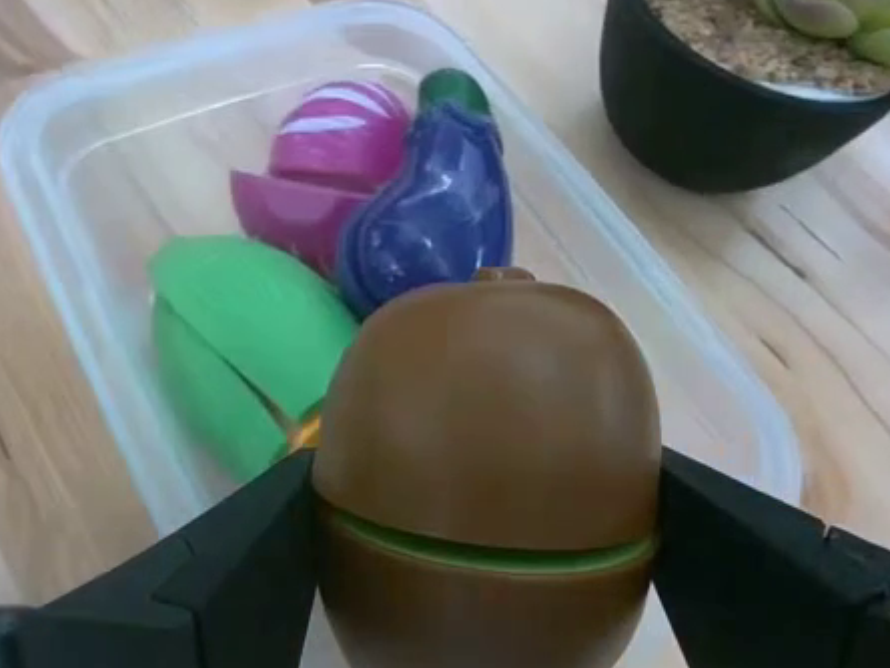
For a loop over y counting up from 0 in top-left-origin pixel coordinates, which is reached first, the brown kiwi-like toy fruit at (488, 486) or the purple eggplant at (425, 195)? the purple eggplant
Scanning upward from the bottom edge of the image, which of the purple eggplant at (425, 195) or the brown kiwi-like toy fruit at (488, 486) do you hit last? the purple eggplant
